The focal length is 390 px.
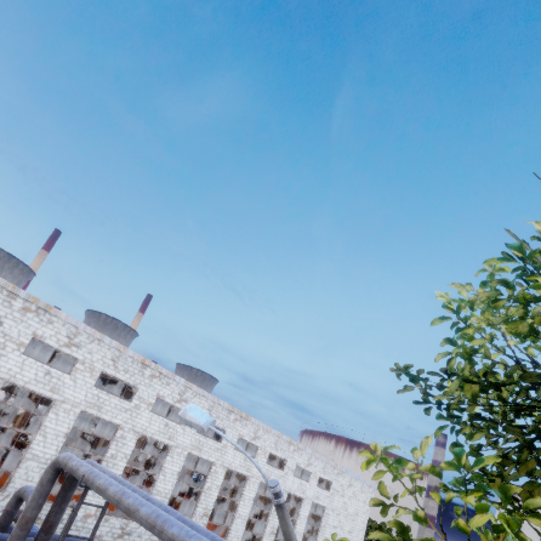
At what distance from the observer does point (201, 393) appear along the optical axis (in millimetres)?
27979

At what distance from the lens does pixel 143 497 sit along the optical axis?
11458 millimetres

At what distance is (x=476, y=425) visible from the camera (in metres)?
3.74

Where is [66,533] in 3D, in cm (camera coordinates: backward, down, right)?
(-1143, 861, -668)

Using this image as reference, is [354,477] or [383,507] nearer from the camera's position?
[383,507]

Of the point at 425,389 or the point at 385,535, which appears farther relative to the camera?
the point at 425,389

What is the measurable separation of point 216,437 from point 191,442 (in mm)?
27102

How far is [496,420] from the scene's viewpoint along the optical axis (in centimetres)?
377

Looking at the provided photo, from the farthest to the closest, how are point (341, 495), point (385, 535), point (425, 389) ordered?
point (341, 495)
point (425, 389)
point (385, 535)

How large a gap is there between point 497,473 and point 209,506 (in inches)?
1182

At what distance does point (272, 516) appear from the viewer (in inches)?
1298

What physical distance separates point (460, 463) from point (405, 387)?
50.7 inches

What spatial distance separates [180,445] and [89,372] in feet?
29.3

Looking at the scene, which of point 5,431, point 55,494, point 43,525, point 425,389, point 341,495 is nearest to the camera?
point 425,389

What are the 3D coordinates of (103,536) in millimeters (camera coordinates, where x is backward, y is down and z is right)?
(-21640, 16438, -10266)

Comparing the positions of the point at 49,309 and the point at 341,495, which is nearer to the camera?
the point at 49,309

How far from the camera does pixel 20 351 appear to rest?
19533 millimetres

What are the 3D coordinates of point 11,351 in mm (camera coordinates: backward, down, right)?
(-19239, 4333, -13645)

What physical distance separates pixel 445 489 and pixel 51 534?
1601 cm

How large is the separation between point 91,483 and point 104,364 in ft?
39.5

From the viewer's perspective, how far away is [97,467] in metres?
13.7

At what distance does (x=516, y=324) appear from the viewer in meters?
3.29

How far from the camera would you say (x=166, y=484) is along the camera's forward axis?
995 inches
